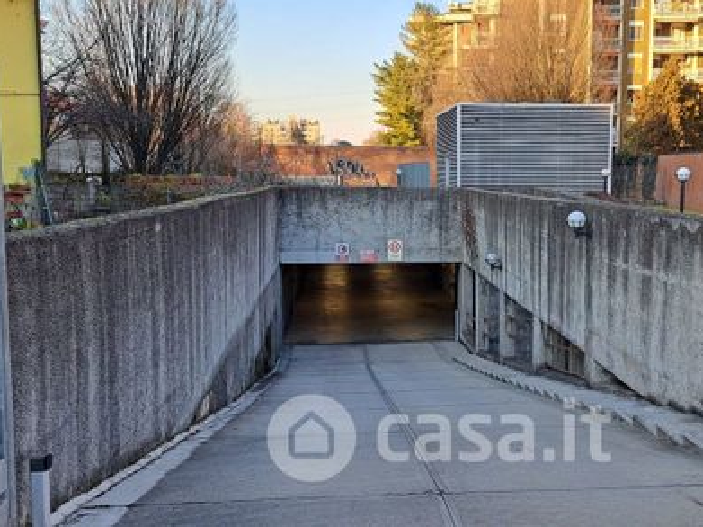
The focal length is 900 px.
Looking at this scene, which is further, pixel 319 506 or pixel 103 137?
pixel 103 137

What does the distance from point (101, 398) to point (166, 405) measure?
101 inches

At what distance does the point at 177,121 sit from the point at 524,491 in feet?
93.6

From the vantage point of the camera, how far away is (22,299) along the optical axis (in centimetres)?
573

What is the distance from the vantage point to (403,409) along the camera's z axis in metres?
14.2

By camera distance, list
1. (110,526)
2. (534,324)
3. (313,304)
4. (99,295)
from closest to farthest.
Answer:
(110,526), (99,295), (534,324), (313,304)

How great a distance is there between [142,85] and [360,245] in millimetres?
9742

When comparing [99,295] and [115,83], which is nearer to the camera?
[99,295]

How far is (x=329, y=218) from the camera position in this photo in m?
30.0

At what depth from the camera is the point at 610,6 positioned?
186 ft

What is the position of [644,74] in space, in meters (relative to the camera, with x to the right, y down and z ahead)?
(19.46, -12.57, 58.18)

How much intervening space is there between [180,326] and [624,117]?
5223 cm

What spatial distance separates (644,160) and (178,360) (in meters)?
23.9

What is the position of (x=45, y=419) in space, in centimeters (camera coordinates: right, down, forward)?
(-197, 101, 605)

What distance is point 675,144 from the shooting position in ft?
122

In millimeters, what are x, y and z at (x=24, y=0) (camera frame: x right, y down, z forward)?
(-8271, -6677, 23771)

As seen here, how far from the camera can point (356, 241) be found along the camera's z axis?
3031 cm

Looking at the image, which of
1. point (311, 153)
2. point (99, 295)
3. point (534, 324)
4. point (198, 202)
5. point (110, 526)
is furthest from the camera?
point (311, 153)

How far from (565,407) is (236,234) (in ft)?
23.0

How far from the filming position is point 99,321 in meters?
7.34

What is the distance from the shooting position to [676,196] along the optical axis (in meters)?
25.3

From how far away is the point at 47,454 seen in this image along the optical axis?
5.71 m

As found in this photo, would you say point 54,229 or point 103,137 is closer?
point 54,229
